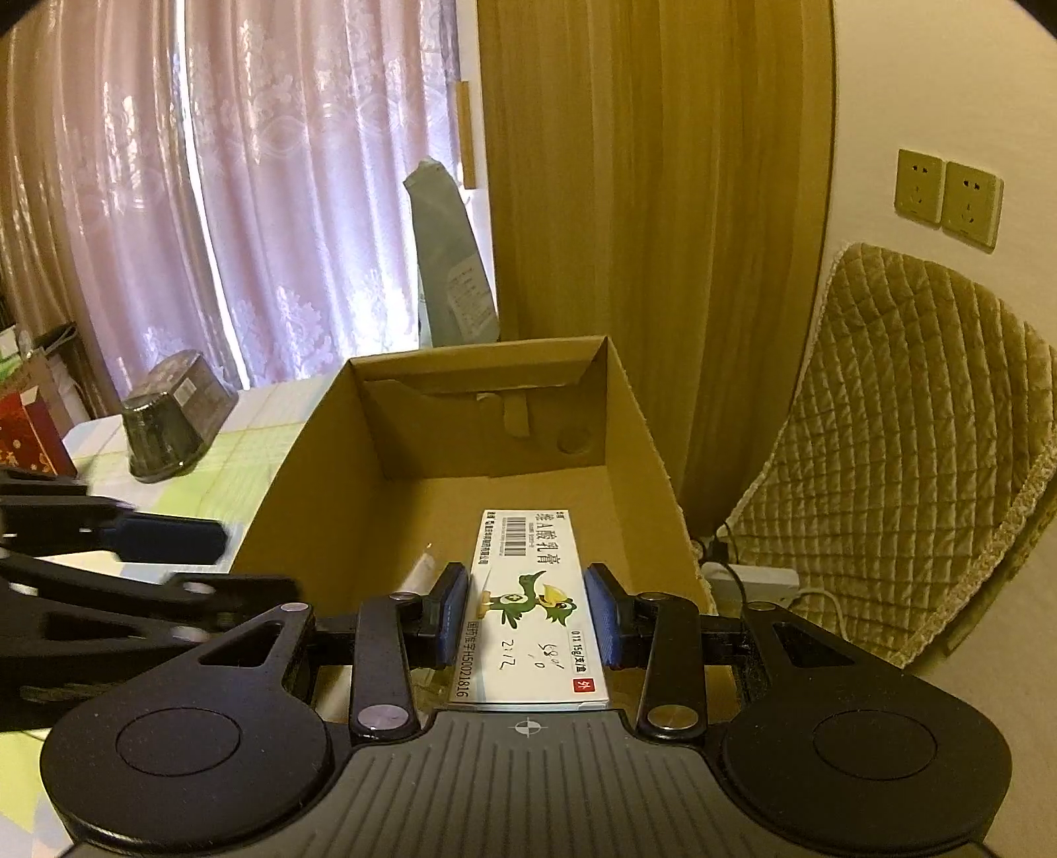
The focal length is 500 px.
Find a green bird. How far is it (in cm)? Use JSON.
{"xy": [515, 606], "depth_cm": 12.2}
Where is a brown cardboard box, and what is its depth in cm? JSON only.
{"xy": [413, 442], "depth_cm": 41.9}
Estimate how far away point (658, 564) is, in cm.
25.4
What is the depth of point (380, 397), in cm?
38.9
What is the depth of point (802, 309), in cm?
67.4
